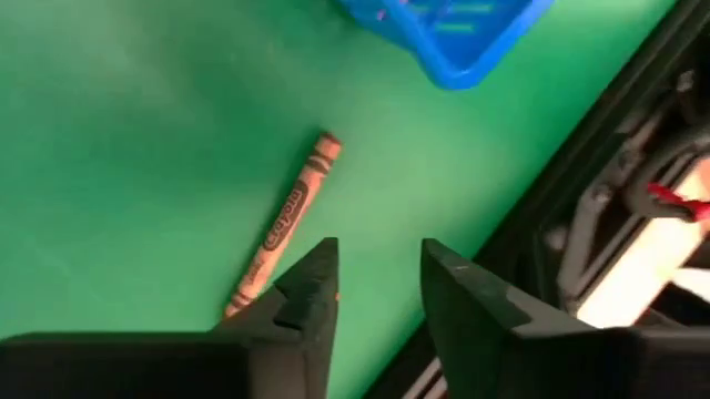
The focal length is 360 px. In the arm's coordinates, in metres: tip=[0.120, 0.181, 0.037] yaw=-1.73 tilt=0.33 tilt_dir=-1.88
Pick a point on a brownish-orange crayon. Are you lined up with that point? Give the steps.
Brownish-orange crayon: pixel (282, 222)
Going straight down, the gripper lands at: (343, 200)
Error right in the picture ≈ -0.026 m
Error up in the picture ≈ -0.003 m
Picture right, in the arm's axes = (cos(yaw), sin(yaw)) = (cos(-1.73), sin(-1.73)) = (-0.159, -0.987)
Picture up, in the arm's axes = (-sin(yaw), cos(yaw)) = (0.987, -0.159)
Move = error right × picture right + error up × picture up = -0.026 × (-0.159, -0.987) + (-0.003) × (0.987, -0.159) = (0.001, 0.026) m
New position = tip + move = (0.120, 0.181) + (0.001, 0.026) = (0.121, 0.207) m
Length of the move = √(0.001² + 0.026²) = 0.026 m
Lined up (within 0.02 m)? 0.026 ≥ 0.02, so no
